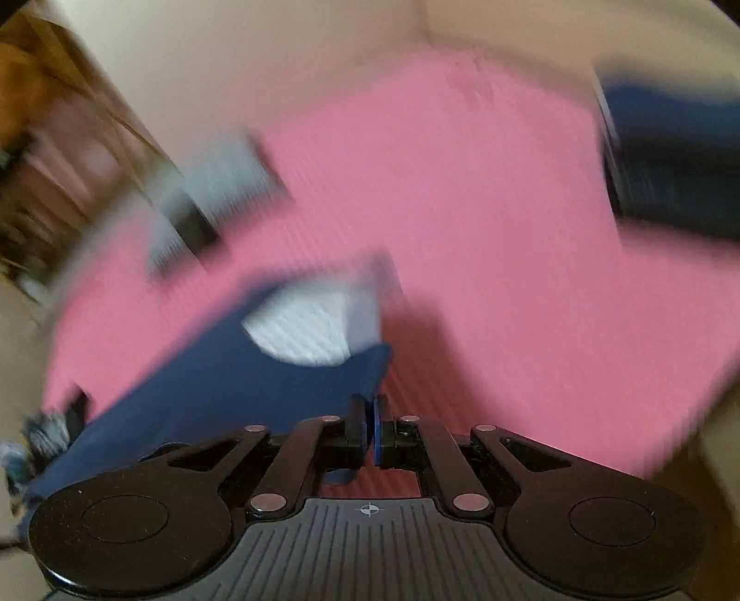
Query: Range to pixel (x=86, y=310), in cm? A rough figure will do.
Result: The camera is 108 cm from pixel (x=86, y=310).
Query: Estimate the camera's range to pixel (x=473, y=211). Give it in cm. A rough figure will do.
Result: It's 64 cm away.
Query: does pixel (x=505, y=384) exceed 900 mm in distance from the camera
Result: no
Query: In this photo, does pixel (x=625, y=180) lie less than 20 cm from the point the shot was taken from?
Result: no
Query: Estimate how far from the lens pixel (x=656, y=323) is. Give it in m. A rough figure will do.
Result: It's about 0.40 m away.
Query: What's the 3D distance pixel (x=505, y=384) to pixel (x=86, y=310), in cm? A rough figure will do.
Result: About 152 cm apart.
